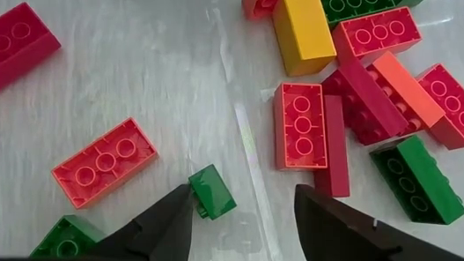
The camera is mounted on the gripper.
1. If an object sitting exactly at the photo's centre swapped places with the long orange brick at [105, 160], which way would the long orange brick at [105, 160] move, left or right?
Right.
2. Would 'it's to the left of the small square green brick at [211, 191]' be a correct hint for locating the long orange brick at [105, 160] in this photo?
Yes.
